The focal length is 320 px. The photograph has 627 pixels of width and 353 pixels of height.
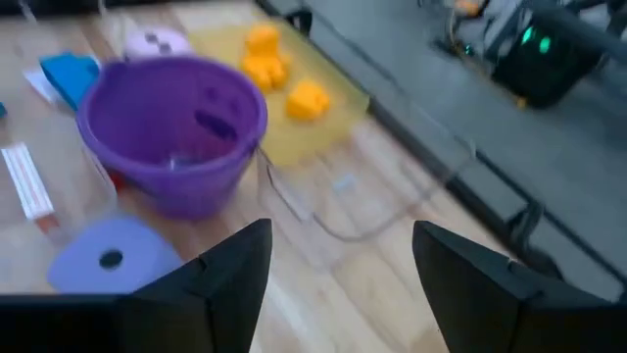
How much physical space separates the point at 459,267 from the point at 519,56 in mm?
2976

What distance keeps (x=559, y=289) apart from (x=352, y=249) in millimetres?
351

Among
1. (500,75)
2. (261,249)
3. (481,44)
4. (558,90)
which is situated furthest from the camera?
(481,44)

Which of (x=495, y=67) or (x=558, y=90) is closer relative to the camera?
(x=558, y=90)

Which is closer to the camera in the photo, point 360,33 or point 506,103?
point 506,103

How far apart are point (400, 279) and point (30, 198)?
1.283ft

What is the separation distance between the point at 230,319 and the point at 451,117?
2.372 m

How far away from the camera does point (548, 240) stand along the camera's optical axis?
1660 mm

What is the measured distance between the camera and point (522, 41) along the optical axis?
239.1 centimetres

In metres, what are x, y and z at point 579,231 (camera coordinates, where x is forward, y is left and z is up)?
(1.748, -1.467, -0.299)

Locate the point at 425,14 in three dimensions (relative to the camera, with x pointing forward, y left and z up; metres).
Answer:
(3.165, -1.113, 1.631)

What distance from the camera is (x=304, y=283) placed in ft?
1.199

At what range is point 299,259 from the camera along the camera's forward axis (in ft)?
1.254

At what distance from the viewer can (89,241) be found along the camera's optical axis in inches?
10.37

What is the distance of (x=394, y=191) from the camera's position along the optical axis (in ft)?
1.578

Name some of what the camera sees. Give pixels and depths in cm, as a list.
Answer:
- cup (177,128): 39.8 cm
- purple die (109,256): 25.9 cm

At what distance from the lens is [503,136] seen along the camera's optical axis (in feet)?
7.133

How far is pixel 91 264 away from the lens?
0.253 metres
